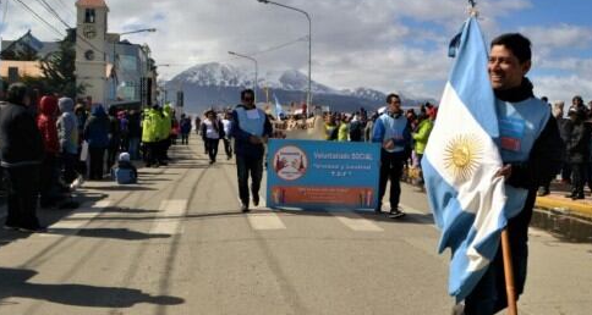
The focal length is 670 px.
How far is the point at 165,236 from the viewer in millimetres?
8378

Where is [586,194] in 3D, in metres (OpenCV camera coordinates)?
(6.48, 0.83, 14.74)

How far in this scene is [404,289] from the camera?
5.86 meters

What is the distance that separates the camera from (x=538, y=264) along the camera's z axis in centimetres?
714

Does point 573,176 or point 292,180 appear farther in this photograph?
point 573,176

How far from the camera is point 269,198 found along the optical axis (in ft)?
35.6

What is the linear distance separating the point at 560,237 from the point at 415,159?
868 cm

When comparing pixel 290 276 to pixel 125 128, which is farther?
pixel 125 128

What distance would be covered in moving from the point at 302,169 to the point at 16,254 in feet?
16.0

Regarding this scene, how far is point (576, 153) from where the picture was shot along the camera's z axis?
13283 millimetres

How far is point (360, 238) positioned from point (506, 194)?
15.6 feet

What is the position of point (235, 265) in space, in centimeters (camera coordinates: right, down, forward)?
(-60, 108, 668)

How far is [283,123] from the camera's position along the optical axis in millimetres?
31013

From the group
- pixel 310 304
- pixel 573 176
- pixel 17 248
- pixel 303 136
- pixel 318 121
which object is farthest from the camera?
pixel 318 121

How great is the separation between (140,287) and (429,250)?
3421 millimetres

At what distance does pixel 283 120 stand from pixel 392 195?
2679 centimetres

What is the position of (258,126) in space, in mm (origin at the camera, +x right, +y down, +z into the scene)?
(-576, -482, 10368)

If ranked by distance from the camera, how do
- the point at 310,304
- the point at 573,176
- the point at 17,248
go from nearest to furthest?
1. the point at 310,304
2. the point at 17,248
3. the point at 573,176

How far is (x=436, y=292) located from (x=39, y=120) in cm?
697

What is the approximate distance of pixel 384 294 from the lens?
568 cm

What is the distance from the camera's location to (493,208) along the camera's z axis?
346cm

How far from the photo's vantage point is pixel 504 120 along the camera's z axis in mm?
3631

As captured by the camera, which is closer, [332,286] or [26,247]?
[332,286]
